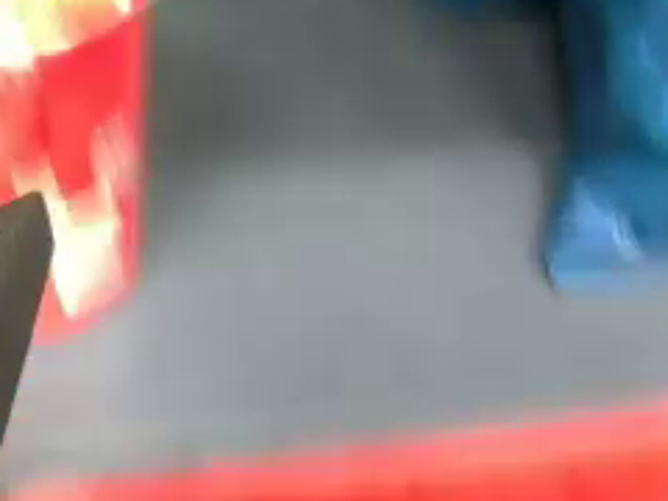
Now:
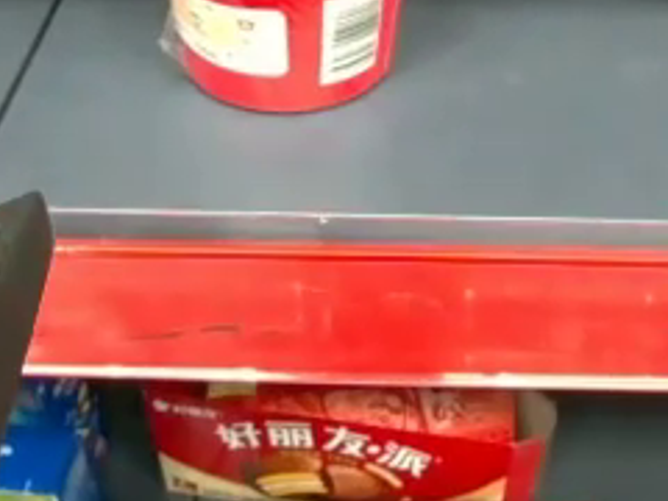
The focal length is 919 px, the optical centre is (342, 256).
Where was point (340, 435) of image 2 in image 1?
out of view
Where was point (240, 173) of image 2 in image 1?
out of view
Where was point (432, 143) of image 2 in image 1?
[188, 352]
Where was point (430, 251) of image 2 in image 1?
[194, 494]
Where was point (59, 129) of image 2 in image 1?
out of view
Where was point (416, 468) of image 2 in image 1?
out of view
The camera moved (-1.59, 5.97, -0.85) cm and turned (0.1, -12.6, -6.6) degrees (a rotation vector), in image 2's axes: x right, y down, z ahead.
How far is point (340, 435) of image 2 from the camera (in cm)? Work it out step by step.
In image 1: out of view, so can't triangulate
Estimated depth ≈ 53.9 cm
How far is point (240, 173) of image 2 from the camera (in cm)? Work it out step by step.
In image 1: out of view, so can't triangulate
Estimated depth ≈ 26.4 cm
